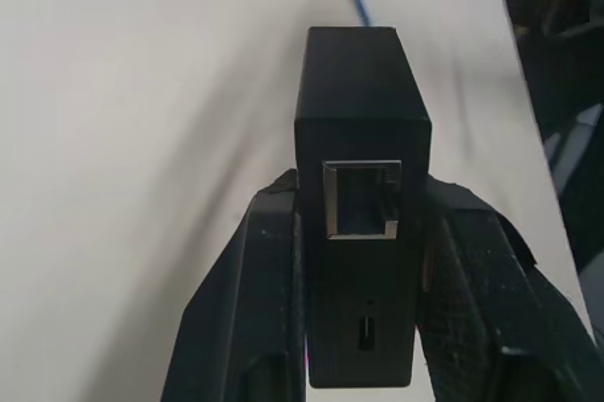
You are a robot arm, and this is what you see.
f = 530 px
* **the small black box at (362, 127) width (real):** 1.8 cm
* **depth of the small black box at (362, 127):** 7.5 cm
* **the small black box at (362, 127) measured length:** 7.0 cm
